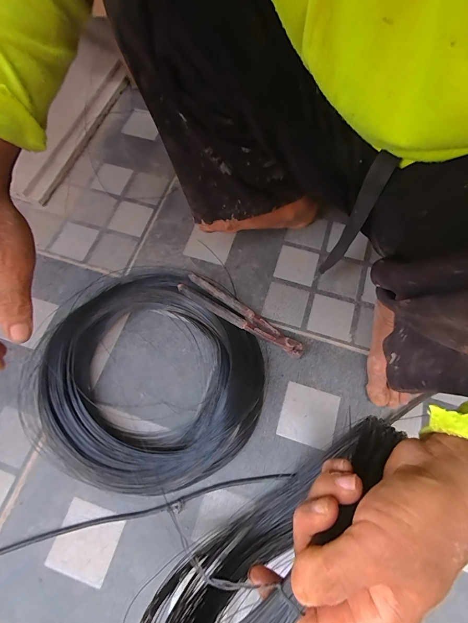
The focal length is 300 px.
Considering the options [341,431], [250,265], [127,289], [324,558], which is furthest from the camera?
[250,265]

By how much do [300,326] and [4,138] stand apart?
43.8cm

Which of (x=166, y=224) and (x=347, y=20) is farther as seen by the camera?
(x=166, y=224)

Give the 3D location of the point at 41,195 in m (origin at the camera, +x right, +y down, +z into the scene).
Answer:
(-0.375, -0.226, 0.587)

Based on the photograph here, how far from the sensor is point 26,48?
8.71 inches

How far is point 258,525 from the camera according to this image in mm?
407

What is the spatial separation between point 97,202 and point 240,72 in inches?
17.86

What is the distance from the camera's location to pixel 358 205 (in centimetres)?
38.0

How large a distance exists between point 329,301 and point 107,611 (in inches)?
21.08

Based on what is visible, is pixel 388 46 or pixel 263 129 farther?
pixel 263 129

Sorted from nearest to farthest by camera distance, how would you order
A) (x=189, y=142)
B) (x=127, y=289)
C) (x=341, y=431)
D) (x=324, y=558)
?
(x=324, y=558), (x=189, y=142), (x=341, y=431), (x=127, y=289)

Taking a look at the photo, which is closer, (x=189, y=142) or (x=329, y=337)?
(x=189, y=142)

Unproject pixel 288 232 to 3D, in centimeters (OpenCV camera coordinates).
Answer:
(10.4, -15.1, 57.6)

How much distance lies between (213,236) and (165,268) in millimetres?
112

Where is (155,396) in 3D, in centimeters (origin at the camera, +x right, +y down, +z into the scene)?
(-12.5, 13.5, 47.9)

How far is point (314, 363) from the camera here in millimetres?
495

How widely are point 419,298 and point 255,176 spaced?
26.5cm

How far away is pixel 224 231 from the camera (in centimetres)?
57.9

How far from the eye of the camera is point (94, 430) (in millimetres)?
424

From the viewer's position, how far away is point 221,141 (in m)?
0.302

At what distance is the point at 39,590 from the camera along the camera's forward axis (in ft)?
1.270

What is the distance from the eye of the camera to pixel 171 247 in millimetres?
575

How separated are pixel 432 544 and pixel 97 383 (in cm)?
45.8
